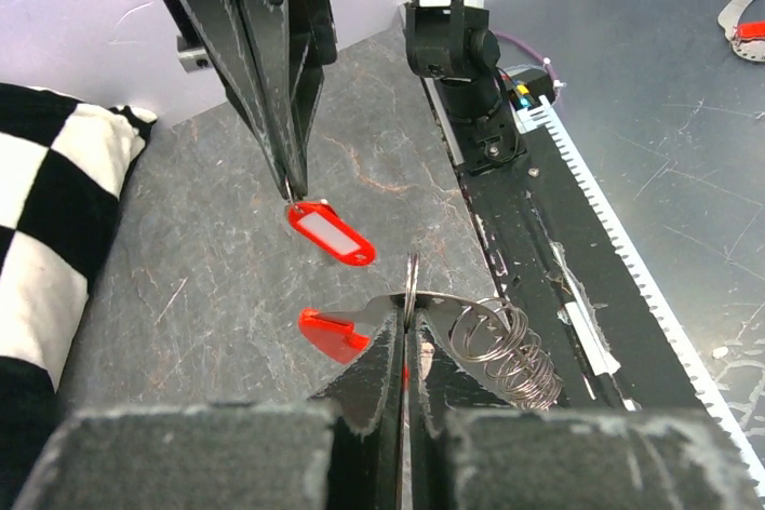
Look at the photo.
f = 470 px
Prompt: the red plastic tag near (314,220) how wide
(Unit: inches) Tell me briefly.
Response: Somewhere near 0.6 inches.

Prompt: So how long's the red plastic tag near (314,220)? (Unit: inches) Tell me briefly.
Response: close to 1.8 inches

